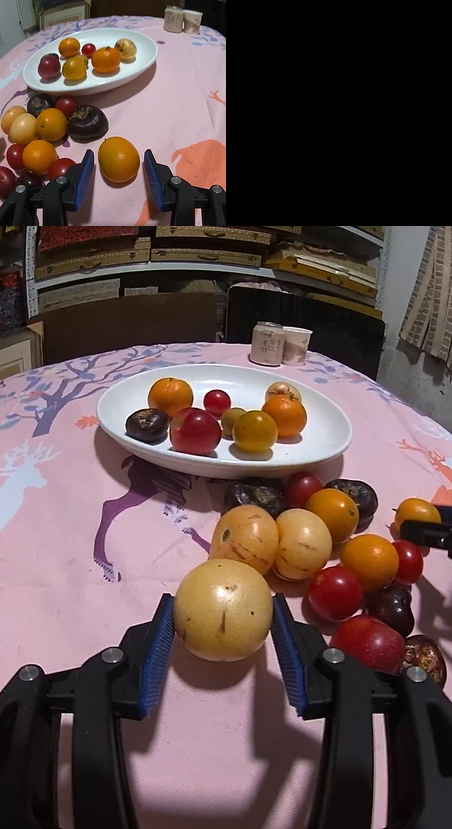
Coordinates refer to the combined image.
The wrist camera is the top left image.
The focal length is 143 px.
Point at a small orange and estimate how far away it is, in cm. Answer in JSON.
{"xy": [118, 159], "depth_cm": 10.9}
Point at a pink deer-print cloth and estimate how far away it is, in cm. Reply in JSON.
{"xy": [211, 98], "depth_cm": 17.7}
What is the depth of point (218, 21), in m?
1.519
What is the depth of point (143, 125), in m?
0.163
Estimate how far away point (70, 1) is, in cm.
108.5
